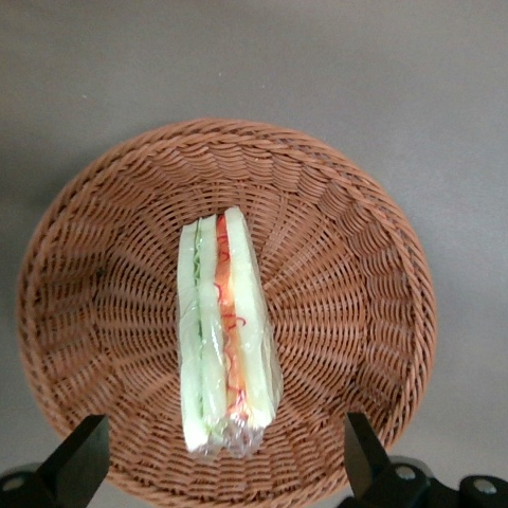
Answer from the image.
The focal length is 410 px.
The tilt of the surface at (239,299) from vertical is 52 deg.
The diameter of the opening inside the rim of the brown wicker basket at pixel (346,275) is 0.265 meters.
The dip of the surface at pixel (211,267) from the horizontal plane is 49 deg.
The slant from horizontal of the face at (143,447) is 51 deg.
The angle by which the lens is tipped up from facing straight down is 10 deg.
